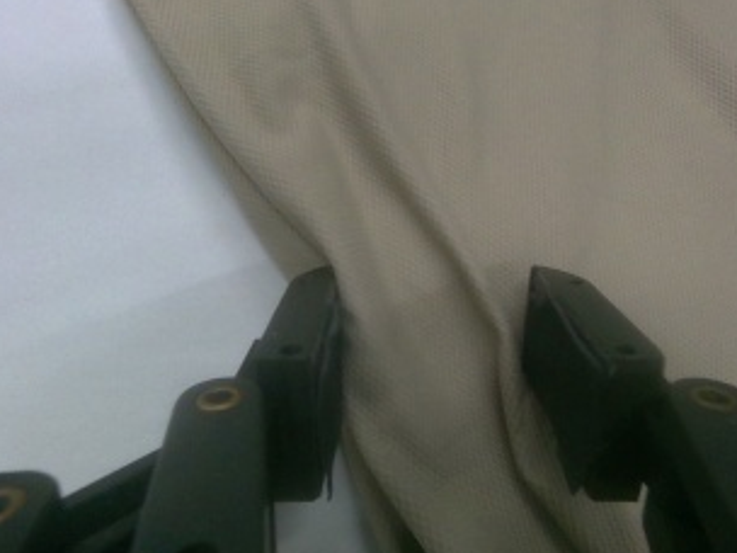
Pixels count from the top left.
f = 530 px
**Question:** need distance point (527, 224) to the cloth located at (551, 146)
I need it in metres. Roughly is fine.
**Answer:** 0.02 m.

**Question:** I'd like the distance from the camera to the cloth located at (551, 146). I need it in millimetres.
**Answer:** 104 mm.

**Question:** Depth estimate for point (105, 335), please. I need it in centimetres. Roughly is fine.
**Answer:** 10 cm.

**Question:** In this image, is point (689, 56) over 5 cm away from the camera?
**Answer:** Yep.

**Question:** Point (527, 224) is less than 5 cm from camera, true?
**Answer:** Nope.

